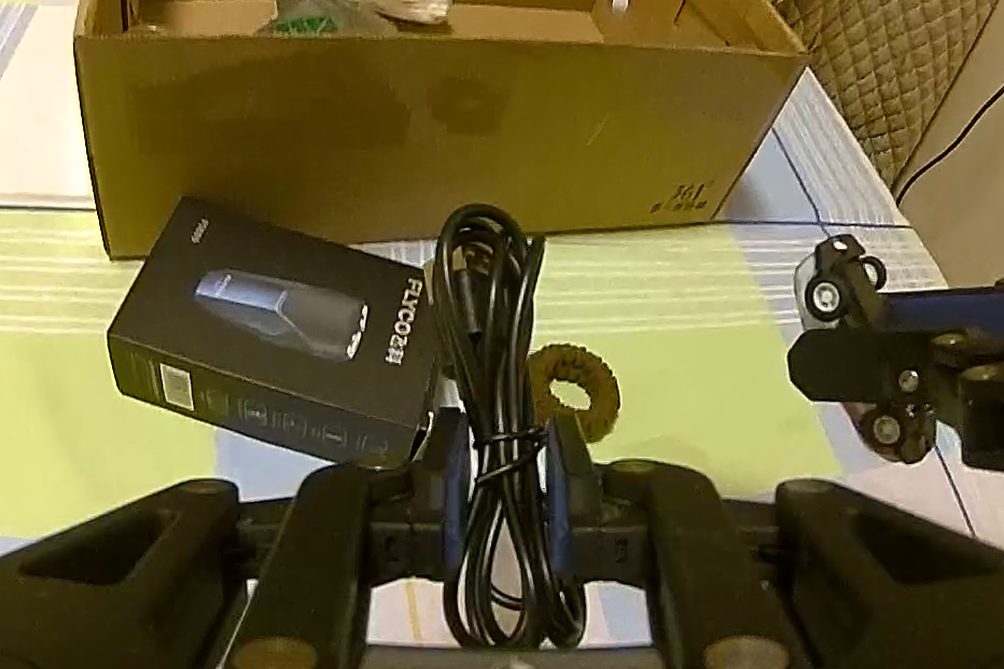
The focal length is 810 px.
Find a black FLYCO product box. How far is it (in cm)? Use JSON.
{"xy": [297, 342], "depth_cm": 29.7}
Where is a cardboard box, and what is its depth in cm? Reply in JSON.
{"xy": [609, 74], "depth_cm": 34.4}
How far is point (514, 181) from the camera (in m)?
0.385
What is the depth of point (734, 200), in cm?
49.4
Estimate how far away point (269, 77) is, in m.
0.292
